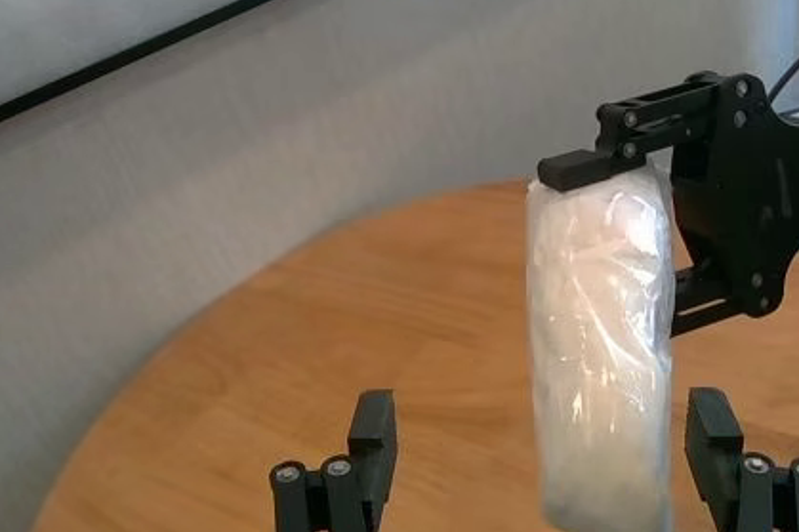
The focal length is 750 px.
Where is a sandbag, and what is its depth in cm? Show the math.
Location: (603, 363)
Edge pixels: (531, 359), (672, 359)
Size in the image = 672 - 531 = 141 px
Physical size ≈ 3.8 cm
Distance = focal length × physical size / size in the image = 750 × 3.8 / 141 = 20.2 cm
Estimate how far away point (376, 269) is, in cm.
69.4
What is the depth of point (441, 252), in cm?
68.8
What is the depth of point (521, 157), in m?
0.956
